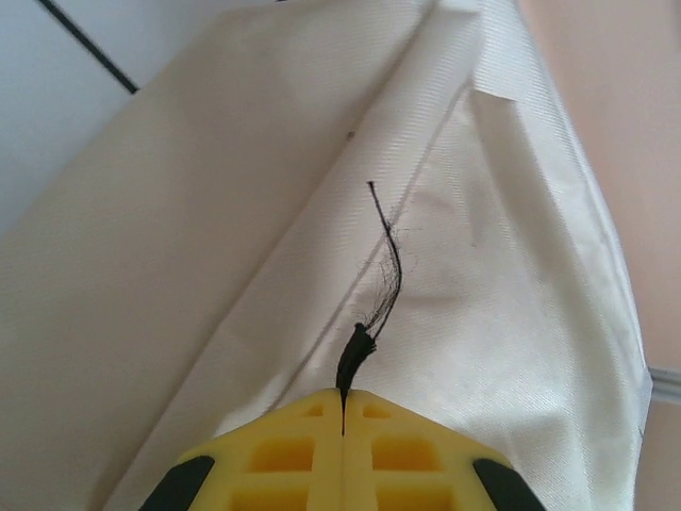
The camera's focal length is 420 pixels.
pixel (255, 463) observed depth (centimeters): 6.9
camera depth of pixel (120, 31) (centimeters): 14.8
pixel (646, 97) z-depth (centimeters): 38.7
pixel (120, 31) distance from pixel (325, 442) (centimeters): 15.5
